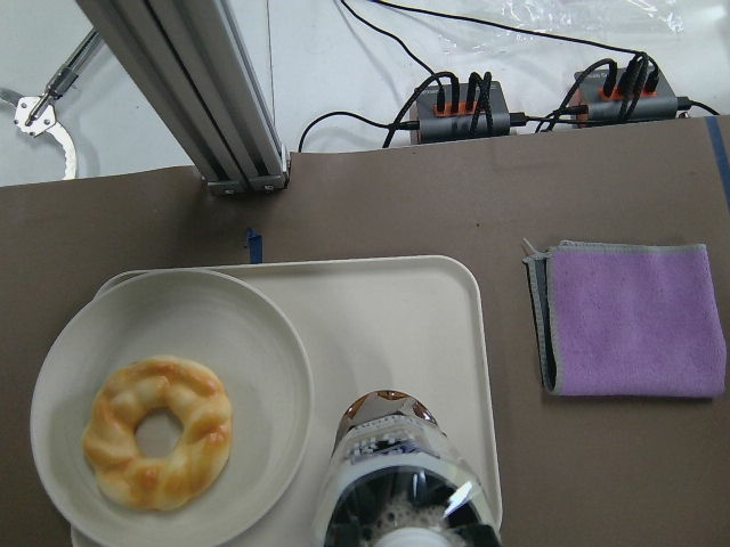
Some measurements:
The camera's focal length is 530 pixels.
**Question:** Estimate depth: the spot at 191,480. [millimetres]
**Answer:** Maybe 362 millimetres.

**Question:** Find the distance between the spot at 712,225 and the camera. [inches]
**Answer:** Depth: 17.1 inches.

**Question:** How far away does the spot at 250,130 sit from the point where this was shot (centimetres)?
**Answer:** It's about 35.6 centimetres away.

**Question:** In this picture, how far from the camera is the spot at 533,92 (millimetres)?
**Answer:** Its depth is about 585 millimetres.

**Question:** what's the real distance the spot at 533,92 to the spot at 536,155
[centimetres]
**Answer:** Around 16.8 centimetres.

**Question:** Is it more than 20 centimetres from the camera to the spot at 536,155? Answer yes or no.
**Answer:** Yes.

